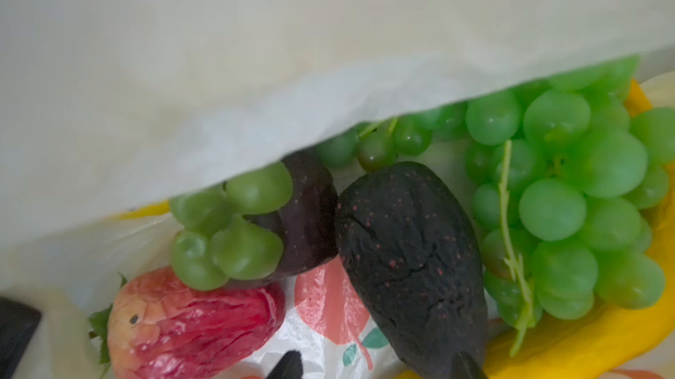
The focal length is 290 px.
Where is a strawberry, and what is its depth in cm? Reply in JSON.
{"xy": [184, 337], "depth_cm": 11.8}
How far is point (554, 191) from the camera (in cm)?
9.0
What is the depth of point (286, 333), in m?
0.15
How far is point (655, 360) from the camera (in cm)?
11.8
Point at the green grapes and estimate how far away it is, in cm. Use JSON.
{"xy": [575, 196], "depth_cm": 8.9}
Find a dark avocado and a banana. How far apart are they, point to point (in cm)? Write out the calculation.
Dark avocado: at (410, 269), depth: about 10.0 cm
Banana: at (615, 347), depth: about 11.3 cm
Gap in the image plane: about 8.6 cm
Depth gap = 11.3 - 10.0 = 1.3 cm
Distance = sqrt(gap in the image plane^2 + depth gap^2) = sqrt(8.6^2 + 1.3^2) = 8.7 cm
